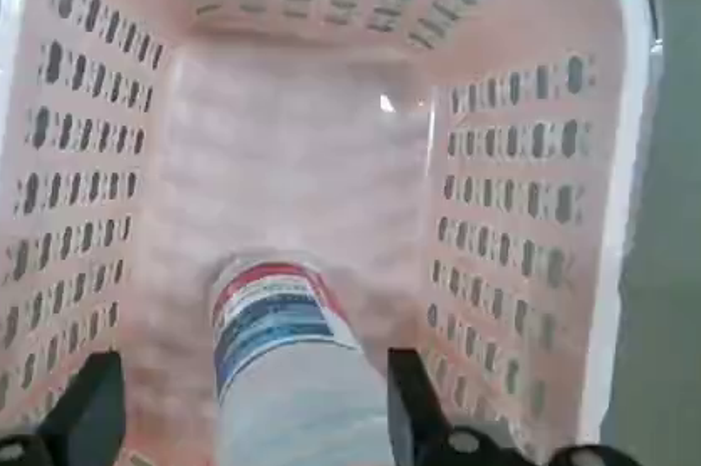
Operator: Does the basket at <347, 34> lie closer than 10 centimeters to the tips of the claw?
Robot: No.
